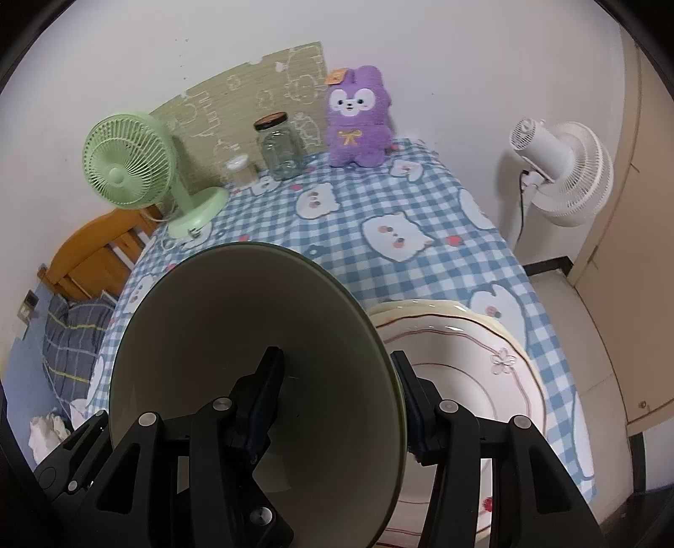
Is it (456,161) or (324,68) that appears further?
(456,161)

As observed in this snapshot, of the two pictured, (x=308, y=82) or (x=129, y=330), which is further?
(x=308, y=82)

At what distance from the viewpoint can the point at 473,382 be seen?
0.176 meters

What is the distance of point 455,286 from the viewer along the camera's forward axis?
0.866ft

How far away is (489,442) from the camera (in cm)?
6.1

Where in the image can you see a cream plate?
[497,325]

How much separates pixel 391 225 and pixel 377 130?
8.73 inches

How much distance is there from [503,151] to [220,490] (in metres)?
0.836

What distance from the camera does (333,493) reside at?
0.244ft

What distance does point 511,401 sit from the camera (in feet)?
0.474

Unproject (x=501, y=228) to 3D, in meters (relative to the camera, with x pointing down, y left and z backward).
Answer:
(-0.219, -0.597, -0.772)

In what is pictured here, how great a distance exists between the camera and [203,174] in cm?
55.8

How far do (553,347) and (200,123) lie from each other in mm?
744

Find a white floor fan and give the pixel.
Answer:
(560,169)

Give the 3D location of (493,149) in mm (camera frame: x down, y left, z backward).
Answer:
(-389, -438, -541)

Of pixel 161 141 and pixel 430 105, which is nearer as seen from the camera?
pixel 161 141

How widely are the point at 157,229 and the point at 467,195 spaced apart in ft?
2.331

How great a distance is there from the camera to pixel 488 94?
0.419 metres

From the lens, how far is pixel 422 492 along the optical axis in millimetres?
148
